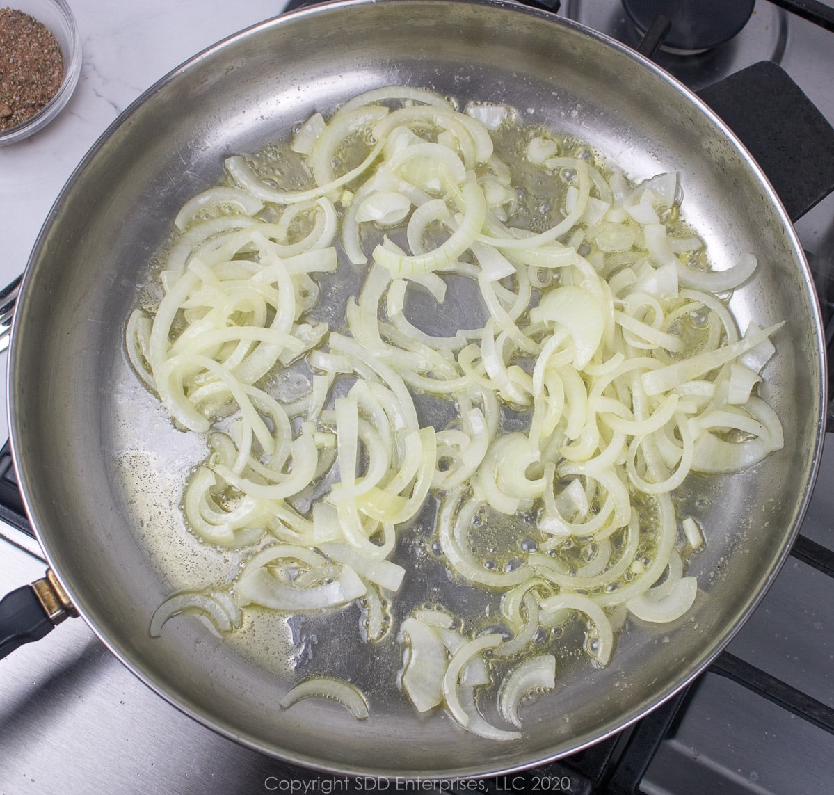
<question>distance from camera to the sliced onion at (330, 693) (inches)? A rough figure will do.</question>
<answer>16 in</answer>
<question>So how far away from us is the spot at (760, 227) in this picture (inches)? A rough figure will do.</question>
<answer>17 in</answer>
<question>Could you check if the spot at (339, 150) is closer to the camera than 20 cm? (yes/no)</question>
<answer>No</answer>
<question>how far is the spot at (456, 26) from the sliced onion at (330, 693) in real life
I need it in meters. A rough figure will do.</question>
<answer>0.31 m</answer>
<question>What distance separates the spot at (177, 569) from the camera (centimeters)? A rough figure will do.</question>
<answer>42 cm</answer>
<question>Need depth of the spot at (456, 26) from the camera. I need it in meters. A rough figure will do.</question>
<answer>0.45 m</answer>
